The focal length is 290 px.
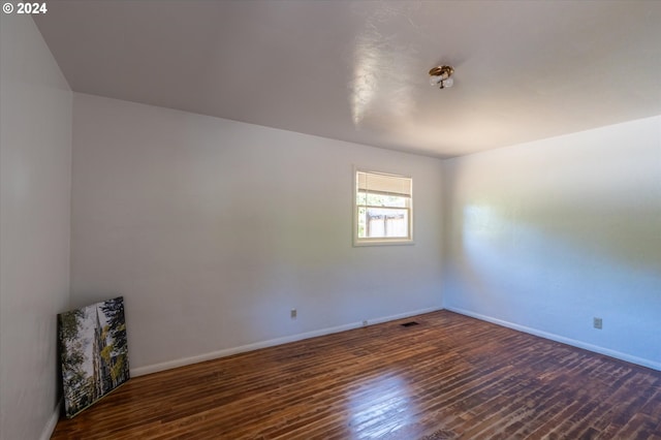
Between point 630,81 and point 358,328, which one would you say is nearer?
point 630,81

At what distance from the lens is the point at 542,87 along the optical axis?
98.1 inches

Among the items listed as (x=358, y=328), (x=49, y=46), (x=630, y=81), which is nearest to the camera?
(x=49, y=46)

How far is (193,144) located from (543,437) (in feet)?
12.9

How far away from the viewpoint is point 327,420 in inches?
85.6

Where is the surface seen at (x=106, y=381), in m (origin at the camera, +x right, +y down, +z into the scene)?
(-1.95, 1.41, 2.54)

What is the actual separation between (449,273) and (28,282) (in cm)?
529

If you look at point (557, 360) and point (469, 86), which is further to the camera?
point (557, 360)

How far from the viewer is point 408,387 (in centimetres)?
263

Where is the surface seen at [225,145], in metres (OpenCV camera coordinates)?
(-1.20, -0.85, 3.32)

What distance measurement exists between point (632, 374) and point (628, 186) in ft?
6.52

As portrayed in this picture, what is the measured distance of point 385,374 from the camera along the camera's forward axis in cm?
289

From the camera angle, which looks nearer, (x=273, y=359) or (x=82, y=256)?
(x=82, y=256)

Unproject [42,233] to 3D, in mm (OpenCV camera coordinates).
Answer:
(-1969, 95, 1991)

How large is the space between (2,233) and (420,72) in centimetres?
276

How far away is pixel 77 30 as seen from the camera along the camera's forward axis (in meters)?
1.81

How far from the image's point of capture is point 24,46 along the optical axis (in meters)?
1.65

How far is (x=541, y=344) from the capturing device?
369cm

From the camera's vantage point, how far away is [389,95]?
268cm

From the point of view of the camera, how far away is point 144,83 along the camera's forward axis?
2477mm

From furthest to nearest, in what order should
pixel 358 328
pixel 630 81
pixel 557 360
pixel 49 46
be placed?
pixel 358 328 > pixel 557 360 > pixel 630 81 > pixel 49 46

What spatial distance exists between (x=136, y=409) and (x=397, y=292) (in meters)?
3.55

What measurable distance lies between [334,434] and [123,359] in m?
2.10
